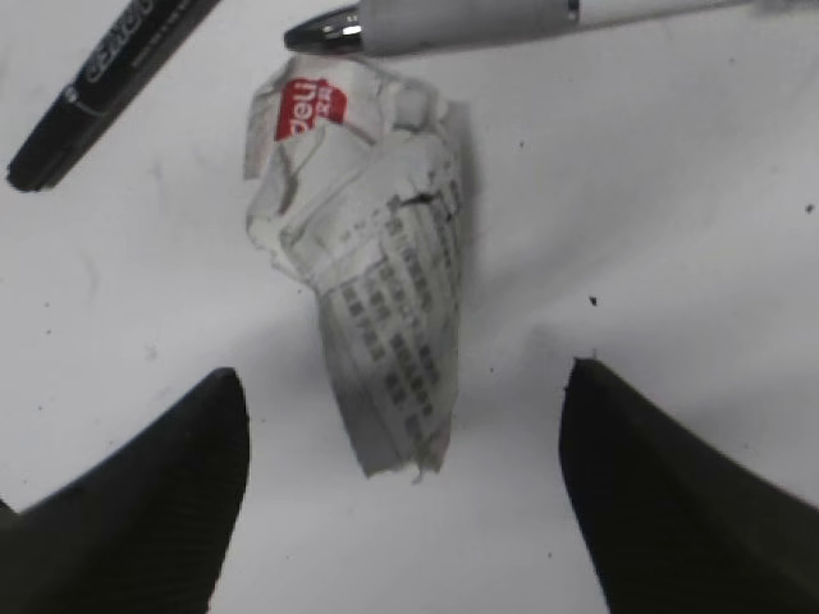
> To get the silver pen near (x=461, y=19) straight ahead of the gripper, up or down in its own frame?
up
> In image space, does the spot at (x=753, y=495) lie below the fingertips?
yes
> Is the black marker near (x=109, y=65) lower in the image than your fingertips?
no
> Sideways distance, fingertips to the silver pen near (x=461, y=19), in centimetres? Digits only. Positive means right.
1.1
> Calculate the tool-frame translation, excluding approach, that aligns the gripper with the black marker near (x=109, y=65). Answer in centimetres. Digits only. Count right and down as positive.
-5.7, -6.1
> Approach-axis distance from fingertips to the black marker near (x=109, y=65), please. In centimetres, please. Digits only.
3.2
